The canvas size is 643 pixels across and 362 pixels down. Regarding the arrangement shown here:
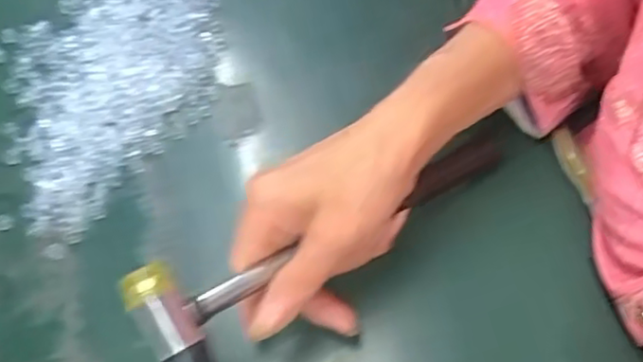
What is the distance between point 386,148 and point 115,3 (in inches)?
11.16

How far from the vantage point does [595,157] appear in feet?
1.173

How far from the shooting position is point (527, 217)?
400 millimetres

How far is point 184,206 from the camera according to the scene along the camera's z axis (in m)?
0.436

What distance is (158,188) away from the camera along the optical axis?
17.35 inches

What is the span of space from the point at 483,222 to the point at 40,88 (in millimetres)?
326

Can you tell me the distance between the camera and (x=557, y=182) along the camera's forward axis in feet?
1.341

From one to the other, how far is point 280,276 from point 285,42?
0.743ft

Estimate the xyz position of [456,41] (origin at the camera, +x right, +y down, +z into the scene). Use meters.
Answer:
(0.077, -0.079, 0.366)

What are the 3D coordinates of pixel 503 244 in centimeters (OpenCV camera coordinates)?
(11.1, 3.9, 39.4)

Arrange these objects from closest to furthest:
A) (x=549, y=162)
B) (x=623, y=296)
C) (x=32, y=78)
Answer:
(x=623, y=296) → (x=549, y=162) → (x=32, y=78)

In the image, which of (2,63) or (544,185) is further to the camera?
(2,63)

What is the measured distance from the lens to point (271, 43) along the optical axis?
49.6 centimetres

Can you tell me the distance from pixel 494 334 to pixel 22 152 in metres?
0.335

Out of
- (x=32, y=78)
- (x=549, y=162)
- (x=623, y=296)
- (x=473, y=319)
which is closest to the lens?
(x=623, y=296)

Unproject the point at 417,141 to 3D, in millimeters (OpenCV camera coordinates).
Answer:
(49, -20, 331)

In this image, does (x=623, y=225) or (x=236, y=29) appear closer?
(x=623, y=225)

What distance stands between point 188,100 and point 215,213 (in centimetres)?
8.8

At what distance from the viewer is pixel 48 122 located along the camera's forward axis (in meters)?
0.463

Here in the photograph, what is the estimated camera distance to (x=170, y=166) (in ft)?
1.466

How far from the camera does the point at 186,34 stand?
0.486 meters

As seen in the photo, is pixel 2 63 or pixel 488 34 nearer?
pixel 488 34

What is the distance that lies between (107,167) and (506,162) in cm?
26.4
